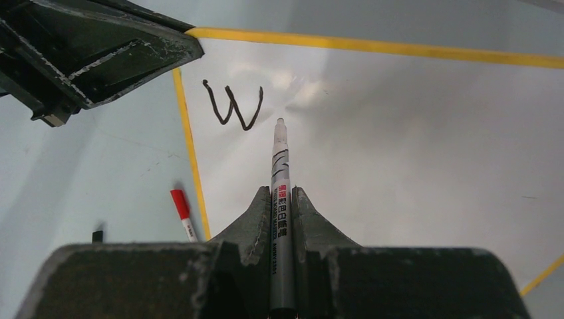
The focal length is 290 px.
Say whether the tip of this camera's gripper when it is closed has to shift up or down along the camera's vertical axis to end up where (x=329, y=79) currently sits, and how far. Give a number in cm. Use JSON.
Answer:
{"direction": "up", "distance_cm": 7.3}

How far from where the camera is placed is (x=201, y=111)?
0.224 metres

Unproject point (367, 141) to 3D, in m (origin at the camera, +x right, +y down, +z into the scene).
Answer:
(0.065, -0.015, 0.223)

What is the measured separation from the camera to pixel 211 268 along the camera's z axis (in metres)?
0.033

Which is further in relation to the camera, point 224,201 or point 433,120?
point 224,201

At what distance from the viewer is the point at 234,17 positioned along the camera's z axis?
425mm

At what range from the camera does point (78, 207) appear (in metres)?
0.388

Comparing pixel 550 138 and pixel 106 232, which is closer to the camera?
pixel 550 138

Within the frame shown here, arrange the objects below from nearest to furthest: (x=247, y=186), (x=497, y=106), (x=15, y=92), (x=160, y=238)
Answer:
(x=15, y=92) → (x=497, y=106) → (x=247, y=186) → (x=160, y=238)

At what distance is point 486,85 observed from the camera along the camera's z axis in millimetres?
184

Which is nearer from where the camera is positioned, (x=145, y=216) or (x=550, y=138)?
(x=550, y=138)

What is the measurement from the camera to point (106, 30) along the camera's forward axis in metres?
0.168

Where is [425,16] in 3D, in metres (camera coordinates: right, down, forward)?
(0.204, -0.210, 0.411)

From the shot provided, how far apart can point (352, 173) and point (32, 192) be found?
0.436 m

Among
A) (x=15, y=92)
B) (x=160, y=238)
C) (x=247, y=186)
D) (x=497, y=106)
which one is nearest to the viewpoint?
(x=15, y=92)

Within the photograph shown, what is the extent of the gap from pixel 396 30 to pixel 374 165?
27.2cm

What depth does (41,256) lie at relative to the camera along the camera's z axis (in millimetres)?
380

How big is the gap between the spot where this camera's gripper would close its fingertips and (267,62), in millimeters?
95

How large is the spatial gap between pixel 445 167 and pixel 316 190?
107 millimetres

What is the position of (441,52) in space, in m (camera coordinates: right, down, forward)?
(0.097, -0.067, 0.175)

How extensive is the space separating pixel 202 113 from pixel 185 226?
202 millimetres

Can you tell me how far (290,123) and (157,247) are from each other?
0.193 m

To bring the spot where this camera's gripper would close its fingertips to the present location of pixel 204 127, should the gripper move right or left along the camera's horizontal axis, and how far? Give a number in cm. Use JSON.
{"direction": "left", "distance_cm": 6.5}

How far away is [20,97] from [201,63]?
0.352 feet

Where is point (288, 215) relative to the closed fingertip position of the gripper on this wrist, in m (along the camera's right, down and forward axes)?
(0.002, 0.003, -0.045)

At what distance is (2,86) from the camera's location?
0.162 meters

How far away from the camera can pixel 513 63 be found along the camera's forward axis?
0.174 metres
